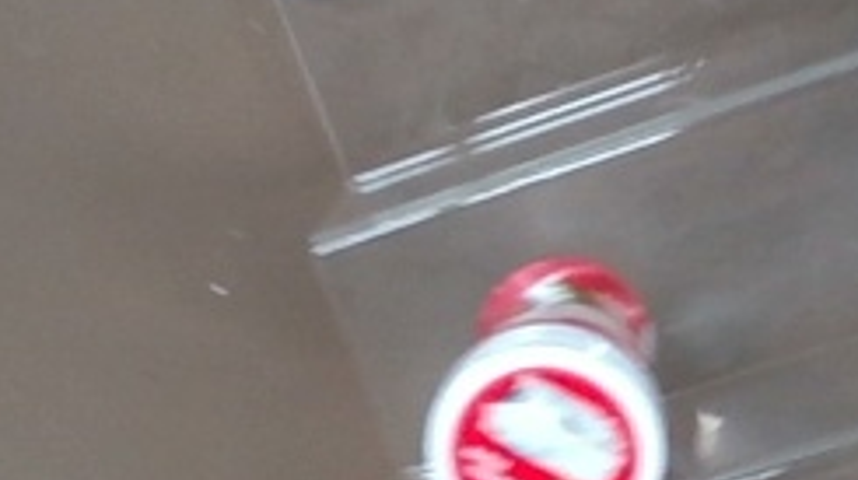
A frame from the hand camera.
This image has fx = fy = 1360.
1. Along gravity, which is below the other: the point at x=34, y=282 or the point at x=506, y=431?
The point at x=34, y=282
